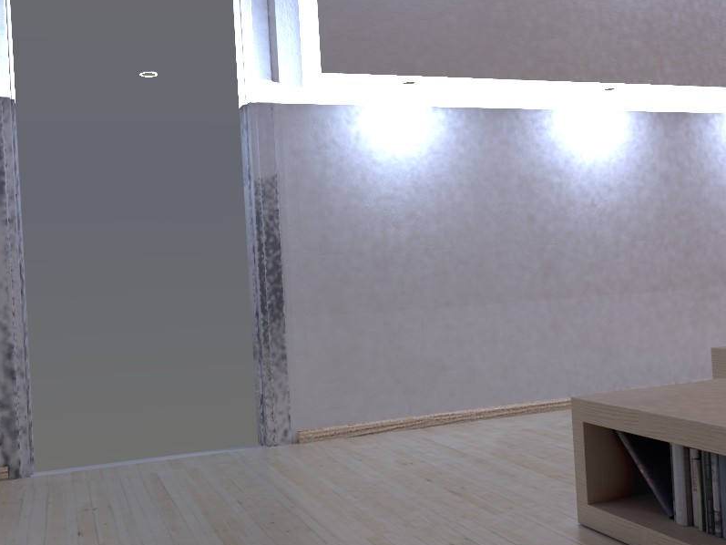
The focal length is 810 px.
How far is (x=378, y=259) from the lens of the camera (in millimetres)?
3239

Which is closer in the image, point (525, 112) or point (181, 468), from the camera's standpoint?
point (181, 468)

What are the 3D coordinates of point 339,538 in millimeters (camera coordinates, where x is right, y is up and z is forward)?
(-57, -637, 1936)

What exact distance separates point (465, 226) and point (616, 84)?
88cm

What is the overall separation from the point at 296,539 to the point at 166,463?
1067 millimetres

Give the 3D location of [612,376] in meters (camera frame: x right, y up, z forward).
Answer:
(1.11, -0.47, 3.63)

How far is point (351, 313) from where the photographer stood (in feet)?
10.5

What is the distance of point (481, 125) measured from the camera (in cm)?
343

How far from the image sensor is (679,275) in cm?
378

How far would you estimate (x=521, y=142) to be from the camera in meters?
3.49

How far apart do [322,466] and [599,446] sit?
1057mm

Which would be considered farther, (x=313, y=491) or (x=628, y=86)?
(x=628, y=86)

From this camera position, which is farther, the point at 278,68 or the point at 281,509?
the point at 278,68

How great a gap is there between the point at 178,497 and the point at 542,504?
3.45ft

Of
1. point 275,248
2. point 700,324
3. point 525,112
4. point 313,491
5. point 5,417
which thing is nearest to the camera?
point 313,491

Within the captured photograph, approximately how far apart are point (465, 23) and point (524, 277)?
42.7 inches

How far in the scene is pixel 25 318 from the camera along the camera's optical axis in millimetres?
2789

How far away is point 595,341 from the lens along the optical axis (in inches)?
142

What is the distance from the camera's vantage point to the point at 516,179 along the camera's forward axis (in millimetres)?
3480

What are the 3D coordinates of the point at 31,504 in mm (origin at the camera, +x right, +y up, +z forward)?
(-991, -693, 2394)

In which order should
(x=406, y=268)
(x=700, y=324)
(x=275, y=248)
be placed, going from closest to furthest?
(x=275, y=248) < (x=406, y=268) < (x=700, y=324)

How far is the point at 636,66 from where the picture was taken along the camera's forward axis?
3446 millimetres

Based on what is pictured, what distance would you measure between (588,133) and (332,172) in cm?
123
